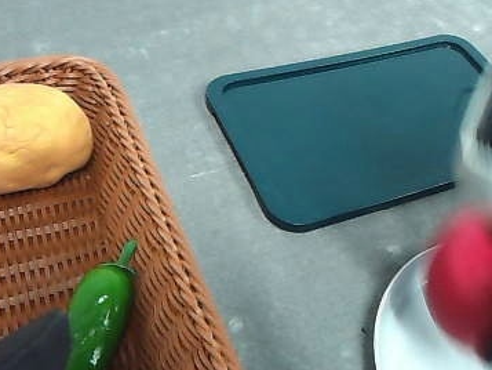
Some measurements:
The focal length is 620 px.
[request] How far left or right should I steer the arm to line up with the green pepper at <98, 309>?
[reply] 109 mm left
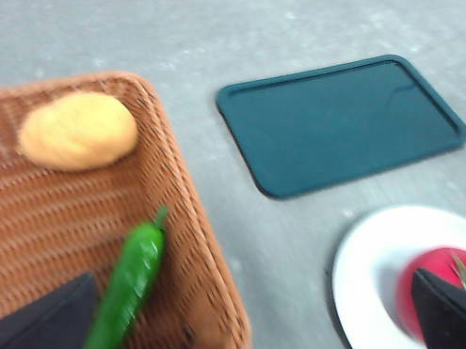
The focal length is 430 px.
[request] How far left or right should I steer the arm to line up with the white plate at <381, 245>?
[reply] 116 mm right
